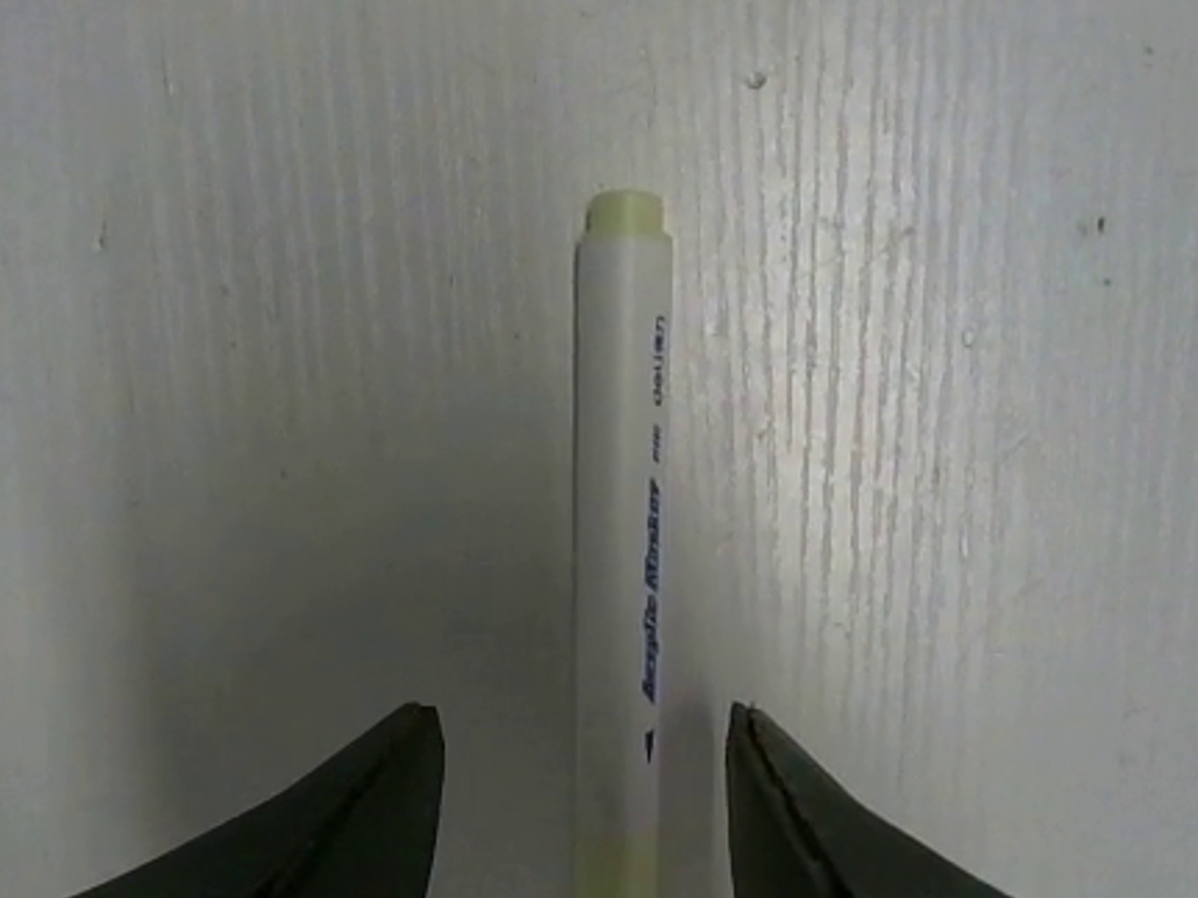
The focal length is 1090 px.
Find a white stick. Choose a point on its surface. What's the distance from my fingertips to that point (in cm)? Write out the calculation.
Where the fingertips would meet: pixel (579, 733), depth: about 14.9 cm
White stick: pixel (629, 254), depth: about 15.6 cm
Ahead = object depth - fingertip depth = 15.6 - 14.9 = 0.7 cm
Right of the fingertips: about 0.7 cm
Down from the fingertips: about -6.8 cm
Distance = sqrt(ahead^2 + right^2 + down^2) = sqrt(0.7^2 + 0.7^2 + (-6.8)^2) = 6.9 cm
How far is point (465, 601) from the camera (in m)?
0.166
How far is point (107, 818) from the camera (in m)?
0.172
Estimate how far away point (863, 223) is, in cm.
15.6
